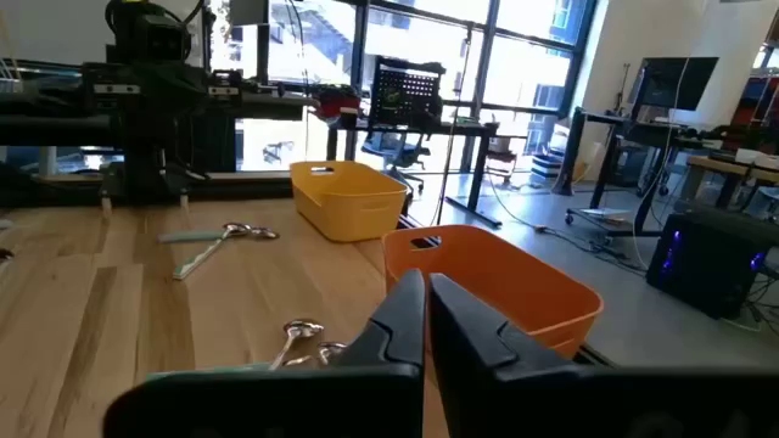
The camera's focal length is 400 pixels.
> Which way along the image's horizontal axis does the orange bin near (548, 303) need to go to meet the silver spoon near (304, 329)? Reply with left or right.
Left.
> Along the gripper's pointing axis, does a displacement of 6 in leave the fingertips short of the plane level with the orange bin near (548, 303)? Write 1 for yes and 0 for no.
1
> With a forward move of 5 in, do the fingertips end up short of where they'd be level with the silver spoon near (304, 329)? Write 1 for yes and 0 for no.
1
> Considering only down and up in the image, which one backs the gripper off from the orange bin near (548, 303)?
Up.
